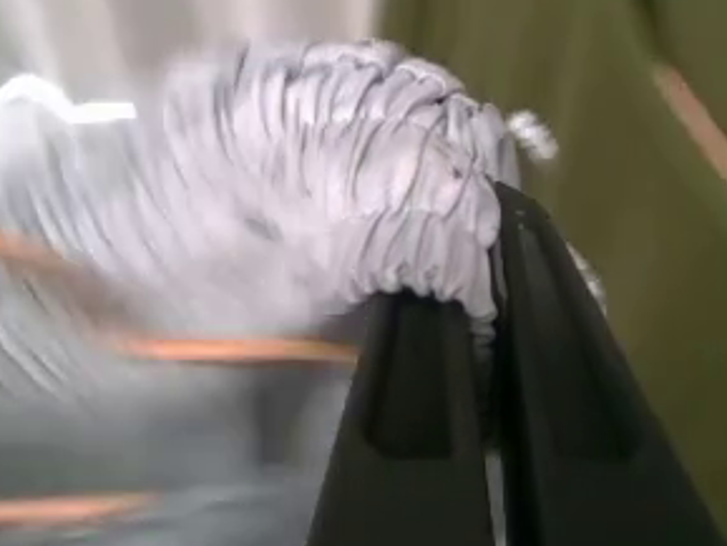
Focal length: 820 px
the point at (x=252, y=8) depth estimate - 115 cm
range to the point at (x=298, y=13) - 112 cm
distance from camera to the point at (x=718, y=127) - 26 cm
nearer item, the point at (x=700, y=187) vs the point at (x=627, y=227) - the point at (x=700, y=187)
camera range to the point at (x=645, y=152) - 29 cm
